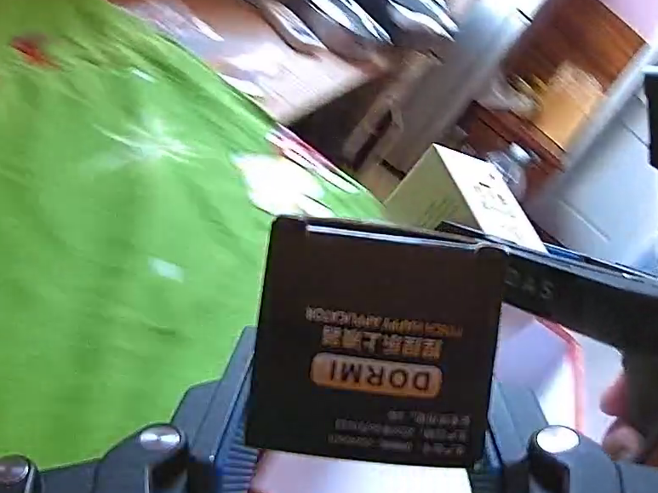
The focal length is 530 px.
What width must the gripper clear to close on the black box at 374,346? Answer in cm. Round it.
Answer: 4 cm
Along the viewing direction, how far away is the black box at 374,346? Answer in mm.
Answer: 84 mm
